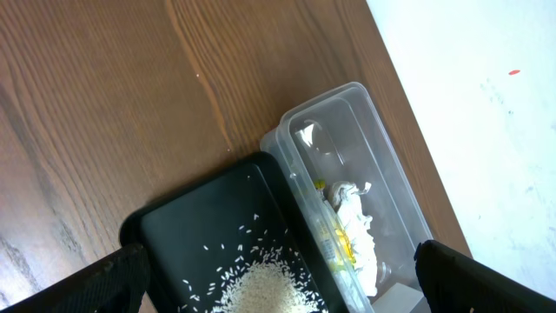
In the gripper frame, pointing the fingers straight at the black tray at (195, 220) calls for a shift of 10.0 centimeters to the left and 14.4 centimeters down.
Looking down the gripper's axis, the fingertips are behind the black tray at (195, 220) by 19.8 centimeters.
